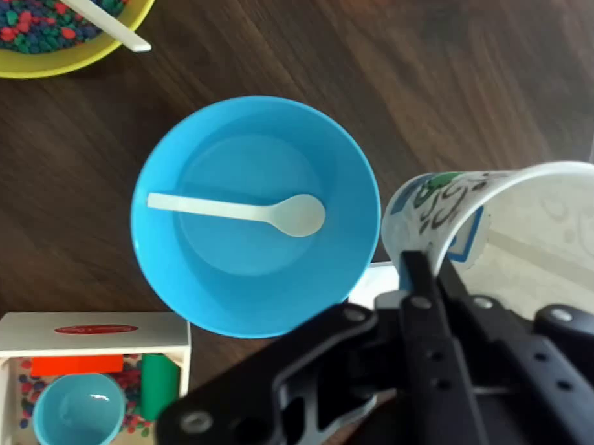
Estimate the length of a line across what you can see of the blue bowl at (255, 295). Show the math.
Real span ≈ 17.4 cm
Edge pixels: (145, 277), (363, 153)
Span in the image = √((363 − 145)² + (277 − 153)²) = 251 px
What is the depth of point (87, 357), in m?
0.357
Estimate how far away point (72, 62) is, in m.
0.279
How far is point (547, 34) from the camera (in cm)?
44.3
